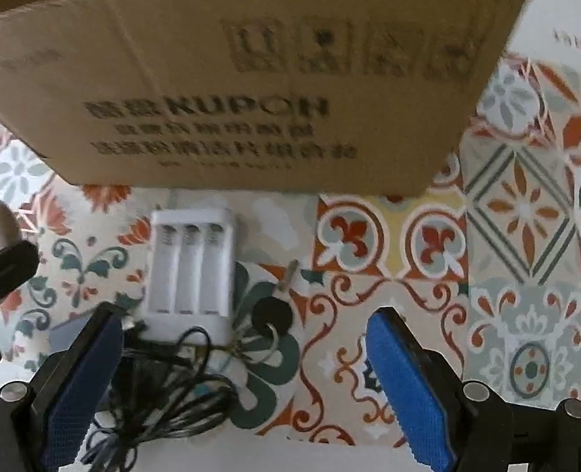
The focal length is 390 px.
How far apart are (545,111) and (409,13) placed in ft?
0.736

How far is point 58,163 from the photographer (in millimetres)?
196

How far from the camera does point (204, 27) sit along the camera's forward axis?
0.336 ft

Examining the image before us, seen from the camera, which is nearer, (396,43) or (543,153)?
(396,43)

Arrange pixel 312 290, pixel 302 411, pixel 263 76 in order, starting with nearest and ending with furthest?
pixel 263 76
pixel 302 411
pixel 312 290

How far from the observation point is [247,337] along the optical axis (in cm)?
19.7

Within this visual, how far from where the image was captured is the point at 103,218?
22.4 cm

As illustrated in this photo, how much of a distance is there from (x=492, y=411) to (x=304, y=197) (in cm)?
16.9

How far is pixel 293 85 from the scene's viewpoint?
0.129m

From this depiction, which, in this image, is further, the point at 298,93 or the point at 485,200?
the point at 485,200

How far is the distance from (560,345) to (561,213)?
0.284 ft

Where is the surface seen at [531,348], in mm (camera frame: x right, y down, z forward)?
(143, 67, 187)

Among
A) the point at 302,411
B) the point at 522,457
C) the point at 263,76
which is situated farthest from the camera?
the point at 302,411

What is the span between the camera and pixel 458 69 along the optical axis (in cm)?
11.4

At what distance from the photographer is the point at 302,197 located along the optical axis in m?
0.223

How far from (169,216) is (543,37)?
364 mm

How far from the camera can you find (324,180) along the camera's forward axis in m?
0.203

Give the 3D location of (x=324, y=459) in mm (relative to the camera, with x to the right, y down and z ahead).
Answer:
(21, 115, 174)

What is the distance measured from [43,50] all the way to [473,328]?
0.790ft

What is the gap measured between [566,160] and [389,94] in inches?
7.66

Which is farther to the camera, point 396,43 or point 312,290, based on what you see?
point 312,290

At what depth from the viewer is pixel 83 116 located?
149 mm

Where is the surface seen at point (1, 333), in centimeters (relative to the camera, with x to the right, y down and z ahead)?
(-19.0, 6.9, 19.8)
